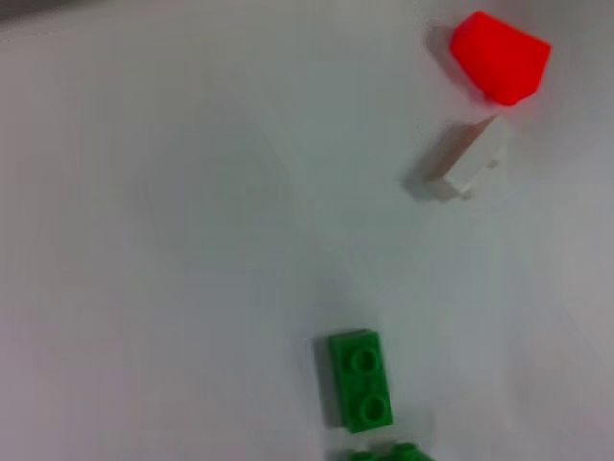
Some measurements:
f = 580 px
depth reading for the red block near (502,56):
21 cm
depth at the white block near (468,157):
20 cm
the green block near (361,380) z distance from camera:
20 cm
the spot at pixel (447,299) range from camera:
21 cm
